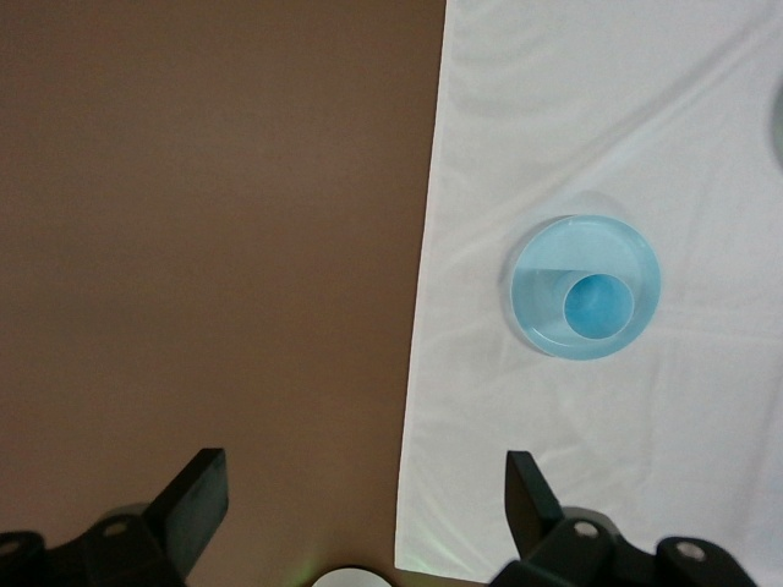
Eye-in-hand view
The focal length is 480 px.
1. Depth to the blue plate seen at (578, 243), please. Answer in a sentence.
Its depth is about 59.0 cm.
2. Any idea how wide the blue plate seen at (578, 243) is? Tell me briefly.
About 18.4 cm across.
